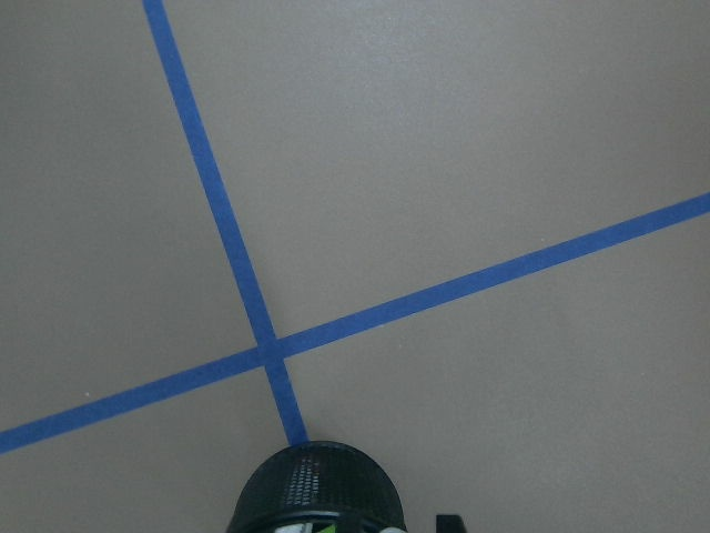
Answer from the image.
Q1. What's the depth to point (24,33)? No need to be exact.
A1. roughly 262 mm

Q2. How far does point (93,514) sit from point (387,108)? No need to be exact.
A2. roughly 247 mm

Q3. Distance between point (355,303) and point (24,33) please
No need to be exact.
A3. roughly 219 mm

